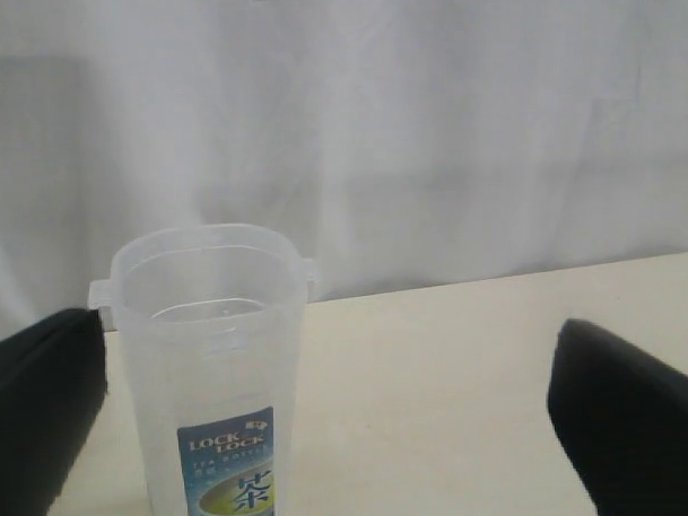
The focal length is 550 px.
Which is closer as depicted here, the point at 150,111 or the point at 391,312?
the point at 150,111

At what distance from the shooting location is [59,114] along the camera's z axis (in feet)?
1.179

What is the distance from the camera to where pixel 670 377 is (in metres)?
0.081

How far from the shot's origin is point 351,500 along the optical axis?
1.096 feet

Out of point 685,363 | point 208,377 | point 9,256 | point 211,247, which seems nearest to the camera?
point 208,377

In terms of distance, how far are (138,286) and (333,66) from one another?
25.0 centimetres

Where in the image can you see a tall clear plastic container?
(208, 369)

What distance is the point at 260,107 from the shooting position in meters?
0.410

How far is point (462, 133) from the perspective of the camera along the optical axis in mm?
480

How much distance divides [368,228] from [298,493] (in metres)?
0.235

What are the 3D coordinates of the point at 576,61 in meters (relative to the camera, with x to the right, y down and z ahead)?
(0.202, -0.171, 0.484)

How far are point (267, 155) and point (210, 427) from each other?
254 mm

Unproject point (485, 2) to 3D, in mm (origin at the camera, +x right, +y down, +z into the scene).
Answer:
(110, -200, 431)

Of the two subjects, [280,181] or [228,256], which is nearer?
[228,256]

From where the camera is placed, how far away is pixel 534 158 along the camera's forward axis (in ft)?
1.702

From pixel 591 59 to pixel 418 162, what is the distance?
6.99 inches

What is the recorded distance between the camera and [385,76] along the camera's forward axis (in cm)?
43.2

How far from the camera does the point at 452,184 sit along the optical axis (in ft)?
1.648
